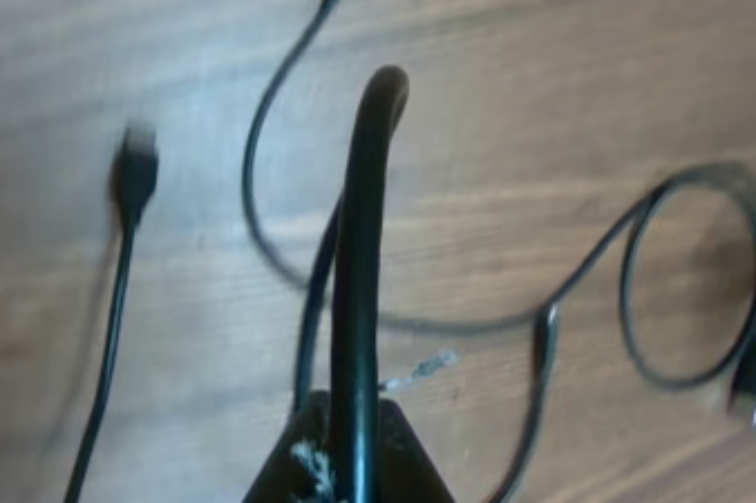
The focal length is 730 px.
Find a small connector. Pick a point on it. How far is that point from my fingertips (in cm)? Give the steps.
Where the fingertips would meet: at (354, 431), depth ~ 9.5 cm
Small connector: at (137, 162), depth ~ 31.8 cm
Forward = object depth - fingertip depth = 31.8 - 9.5 = 22.3 cm
Right of the fingertips ~ -9.7 cm
Down from the fingertips ~ -3.9 cm
Straight-line distance = sqrt(forward**2 + right**2 + down**2) = sqrt(22.3**2 + (-9.7)**2 + (-3.9)**2) = 24.6 cm
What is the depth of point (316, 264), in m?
0.34
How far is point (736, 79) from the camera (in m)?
0.44
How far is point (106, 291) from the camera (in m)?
0.31
